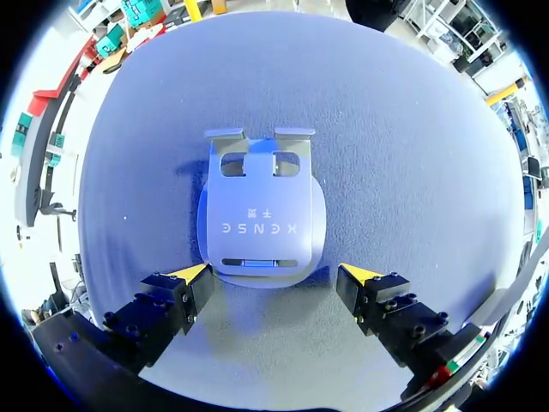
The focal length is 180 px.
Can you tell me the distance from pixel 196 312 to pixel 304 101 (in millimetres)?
156

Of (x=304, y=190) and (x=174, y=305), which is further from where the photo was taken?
(x=304, y=190)

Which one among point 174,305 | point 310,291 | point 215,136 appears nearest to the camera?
point 174,305

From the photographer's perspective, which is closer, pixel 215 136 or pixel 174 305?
pixel 174 305

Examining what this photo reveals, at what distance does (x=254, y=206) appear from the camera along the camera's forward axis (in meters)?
0.096

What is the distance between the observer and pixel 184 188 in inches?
4.50

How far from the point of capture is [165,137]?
11.6cm

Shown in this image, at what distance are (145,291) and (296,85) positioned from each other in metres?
0.166

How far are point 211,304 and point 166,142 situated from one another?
12.5 centimetres

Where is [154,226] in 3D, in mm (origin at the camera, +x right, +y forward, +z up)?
(-90, 112, -18)

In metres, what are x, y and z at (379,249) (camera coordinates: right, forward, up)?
(0.076, 0.114, -0.035)

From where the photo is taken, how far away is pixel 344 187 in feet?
0.383

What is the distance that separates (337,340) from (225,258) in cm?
11.3

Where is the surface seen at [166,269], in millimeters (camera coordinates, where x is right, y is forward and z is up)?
(-81, 110, -50)

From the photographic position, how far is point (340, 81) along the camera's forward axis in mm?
123

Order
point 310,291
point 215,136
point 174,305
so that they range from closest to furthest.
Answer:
point 174,305, point 215,136, point 310,291

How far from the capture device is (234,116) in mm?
119

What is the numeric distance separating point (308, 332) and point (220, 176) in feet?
0.413

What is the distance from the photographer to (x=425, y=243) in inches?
4.52

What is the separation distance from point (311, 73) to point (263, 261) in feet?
0.486

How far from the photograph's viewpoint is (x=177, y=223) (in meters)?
0.113

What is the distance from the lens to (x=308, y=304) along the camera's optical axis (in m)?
0.111

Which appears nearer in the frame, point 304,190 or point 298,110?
point 304,190
